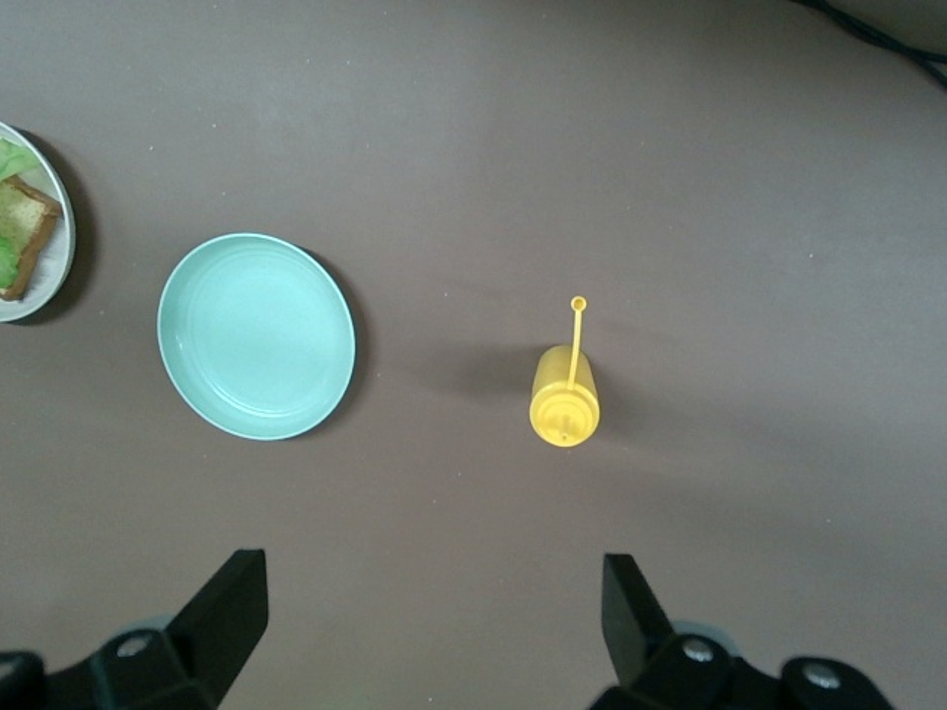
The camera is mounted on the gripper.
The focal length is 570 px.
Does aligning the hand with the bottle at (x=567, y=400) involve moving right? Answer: yes
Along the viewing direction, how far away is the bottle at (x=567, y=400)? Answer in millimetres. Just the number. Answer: 379
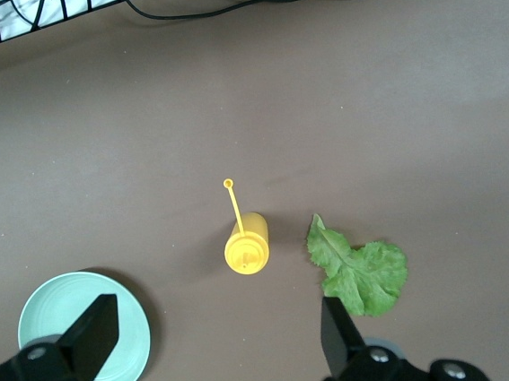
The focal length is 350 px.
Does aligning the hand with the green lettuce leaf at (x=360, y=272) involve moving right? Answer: yes
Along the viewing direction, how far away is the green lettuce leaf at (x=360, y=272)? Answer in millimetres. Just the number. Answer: 492
